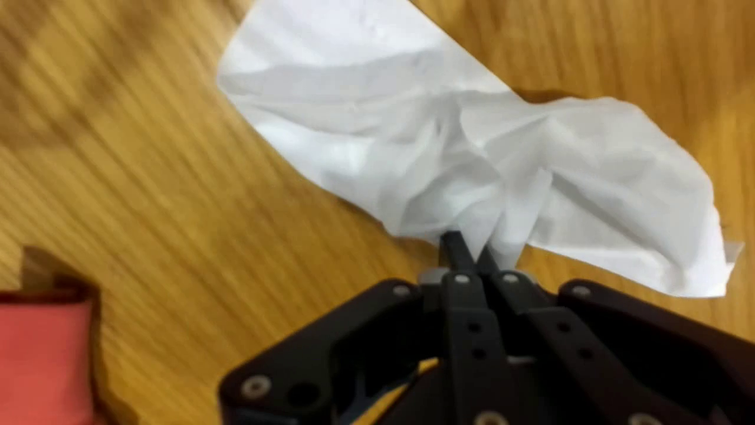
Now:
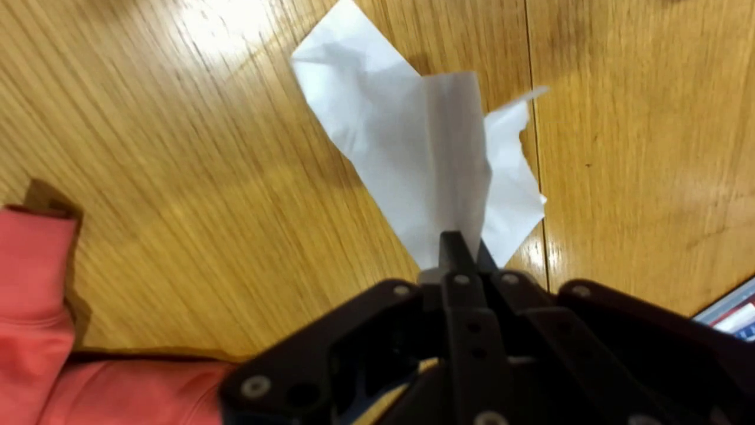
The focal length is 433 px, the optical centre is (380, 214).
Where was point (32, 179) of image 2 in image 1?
[24, 248]
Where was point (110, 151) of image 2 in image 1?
[117, 193]
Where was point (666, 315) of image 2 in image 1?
on the gripper
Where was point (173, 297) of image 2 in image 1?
hidden
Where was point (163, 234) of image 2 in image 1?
[213, 308]
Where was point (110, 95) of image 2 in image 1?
[99, 102]
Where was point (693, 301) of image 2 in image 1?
out of view
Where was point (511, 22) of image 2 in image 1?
out of view
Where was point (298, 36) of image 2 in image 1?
out of view
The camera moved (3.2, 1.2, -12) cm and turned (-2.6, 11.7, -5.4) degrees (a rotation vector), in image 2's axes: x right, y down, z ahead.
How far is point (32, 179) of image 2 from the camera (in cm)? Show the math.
Match in image 1: (24, 248)
Lens distortion: small
Without the rotation = (24, 248) rotated by (2.6, -11.7, 5.4) degrees = (-158, 188)
Shift in x = -158 − 32 = -190 px
Pixels from centre = -158 − 380 = -538 px
Depth = (focal length × move right − pixels from centre × move ahead) ÷ shift = (433 × 3.2 − (-538) × (-12)) ÷ (-190) = (1385.6 − 6456) ÷ (-190) = -5070.4 ÷ (-190) = 26.7 cm
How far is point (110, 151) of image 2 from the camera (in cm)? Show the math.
Match in image 1: (117, 193)
Lens distortion: small
Without the rotation = (117, 193) rotated by (2.6, -11.7, 5.4) degrees = (-20, 134)
Shift in x = -20 − 110 = -130 px
Pixels from centre = -20 − 380 = -400 px
Depth = (focal length × move right − pixels from centre × move ahead) ÷ shift = (433 × 3.2 − (-400) × (-12)) ÷ (-130) = (1385.6 − 4800) ÷ (-130) = -3414.4 ÷ (-130) = 26.3 cm
